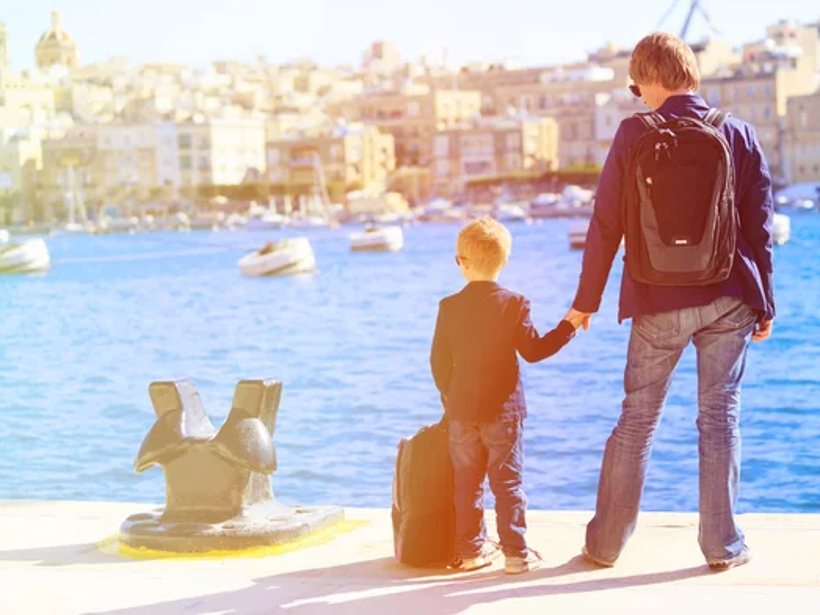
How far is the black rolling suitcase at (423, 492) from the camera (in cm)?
401.6
